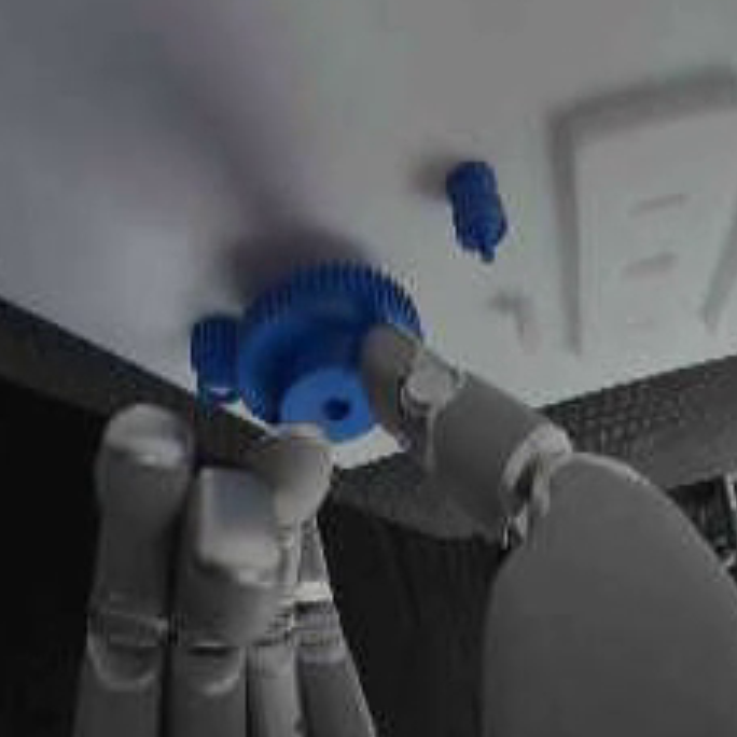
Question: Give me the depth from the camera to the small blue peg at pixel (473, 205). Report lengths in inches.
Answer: Roughly 4.3 in from the viewpoint.

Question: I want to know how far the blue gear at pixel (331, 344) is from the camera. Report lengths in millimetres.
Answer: The depth is 125 mm.

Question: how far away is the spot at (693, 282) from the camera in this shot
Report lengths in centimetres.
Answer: 14.8 cm.

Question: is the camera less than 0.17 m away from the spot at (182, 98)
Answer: Yes.

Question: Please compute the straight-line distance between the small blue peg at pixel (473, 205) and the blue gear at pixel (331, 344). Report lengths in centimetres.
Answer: roughly 4.9 cm

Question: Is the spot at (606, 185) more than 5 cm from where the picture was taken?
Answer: Yes.

